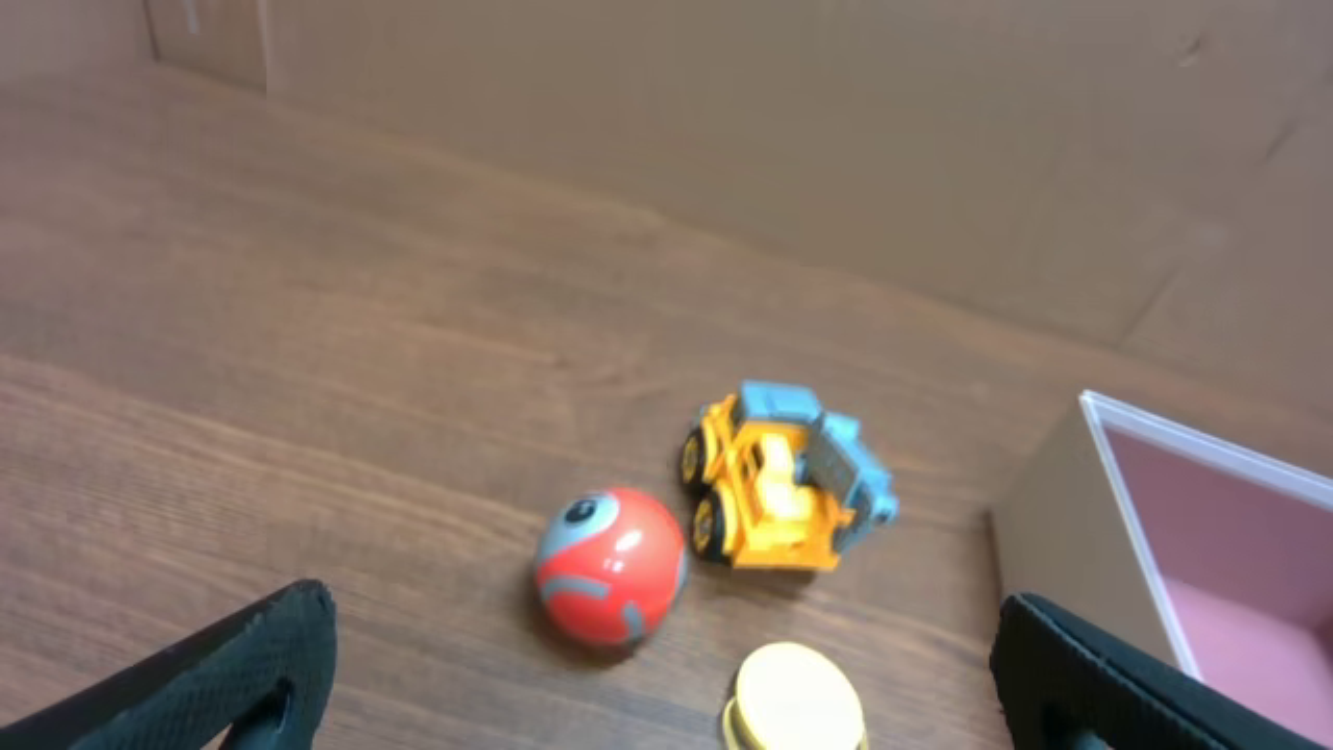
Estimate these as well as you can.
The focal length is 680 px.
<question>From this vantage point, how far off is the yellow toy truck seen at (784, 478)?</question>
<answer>Somewhere near 28.8 centimeters.</answer>
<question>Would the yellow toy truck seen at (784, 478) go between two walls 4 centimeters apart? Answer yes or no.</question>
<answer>no</answer>
